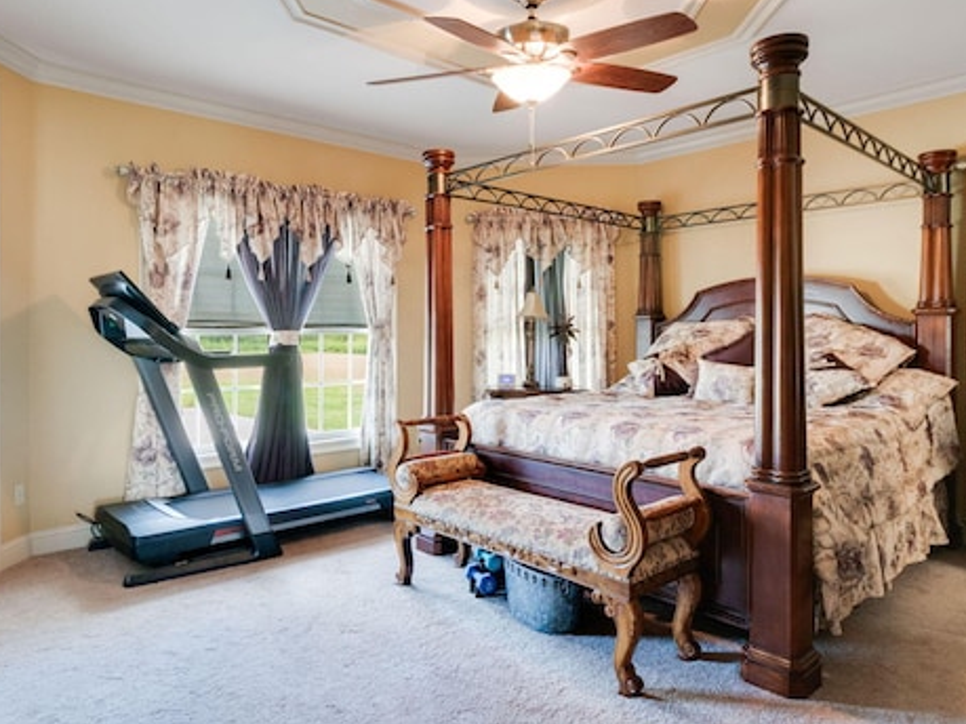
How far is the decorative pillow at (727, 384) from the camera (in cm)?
391.0
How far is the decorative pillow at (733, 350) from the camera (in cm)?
425.8
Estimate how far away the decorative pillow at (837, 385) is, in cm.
348.4
